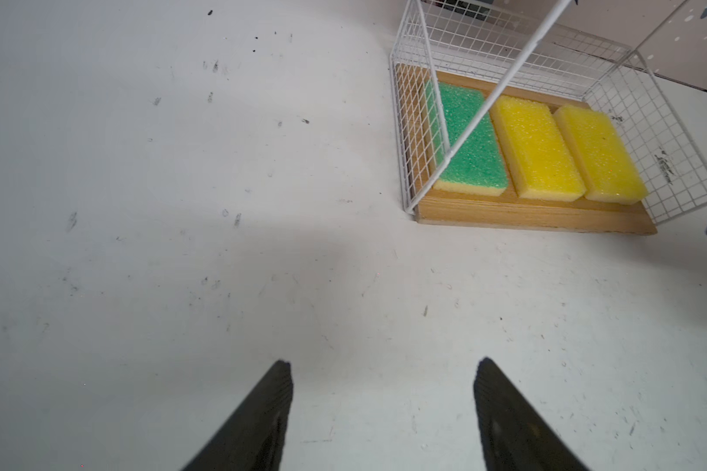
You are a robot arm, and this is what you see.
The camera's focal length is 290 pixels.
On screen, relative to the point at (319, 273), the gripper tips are lower.
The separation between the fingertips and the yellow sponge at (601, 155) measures 14.3 inches.
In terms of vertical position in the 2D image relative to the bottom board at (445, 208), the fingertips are further down.
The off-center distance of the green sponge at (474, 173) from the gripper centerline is 3.4 inches right.
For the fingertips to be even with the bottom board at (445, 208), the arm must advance 6.7 inches.
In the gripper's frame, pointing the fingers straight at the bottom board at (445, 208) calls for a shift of 2.3 inches right and 1.2 inches down.
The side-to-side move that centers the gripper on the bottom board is 2.3 inches right.
